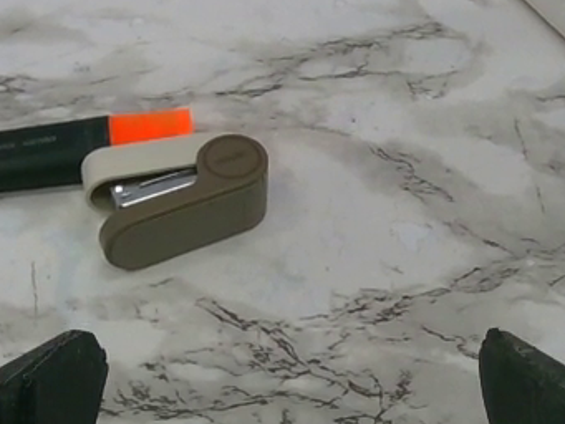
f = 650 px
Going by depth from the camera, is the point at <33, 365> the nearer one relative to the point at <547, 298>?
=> yes
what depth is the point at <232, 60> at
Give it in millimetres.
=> approx. 311 millimetres
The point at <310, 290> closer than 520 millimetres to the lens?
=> yes
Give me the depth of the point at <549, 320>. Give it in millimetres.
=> approx. 233 millimetres
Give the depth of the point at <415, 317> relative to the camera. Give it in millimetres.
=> approx. 231 millimetres
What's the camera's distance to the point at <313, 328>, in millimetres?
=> approx. 226 millimetres
